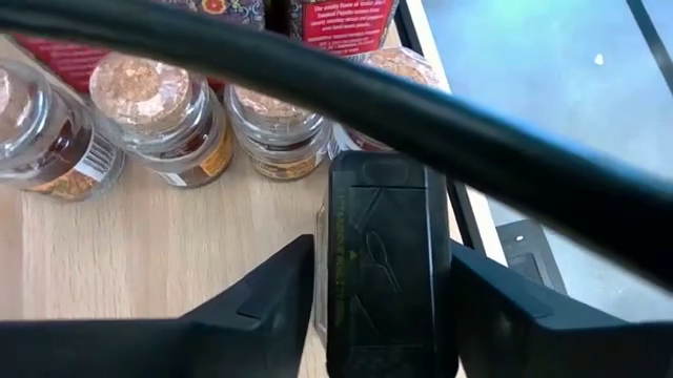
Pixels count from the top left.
Looking through the wrist camera, do I go up or down to face the dark rectangular tin at 388,211 head-on? -> Up.
